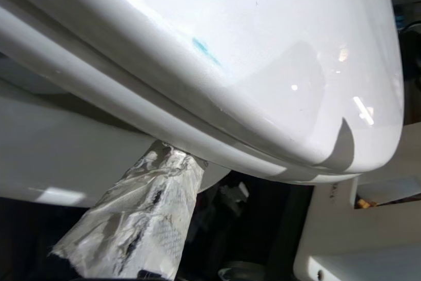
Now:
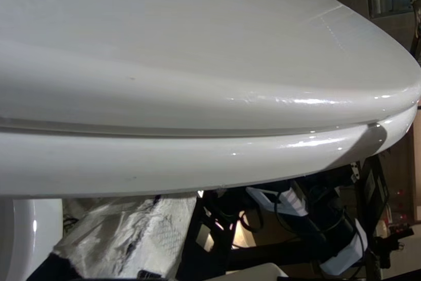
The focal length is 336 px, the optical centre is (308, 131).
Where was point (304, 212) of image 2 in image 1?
out of view
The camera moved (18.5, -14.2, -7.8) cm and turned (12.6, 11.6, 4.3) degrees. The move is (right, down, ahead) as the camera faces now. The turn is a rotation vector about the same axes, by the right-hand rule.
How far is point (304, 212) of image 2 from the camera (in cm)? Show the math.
In image 1: out of view, so can't triangulate
Depth by eye ~ 69.4 cm
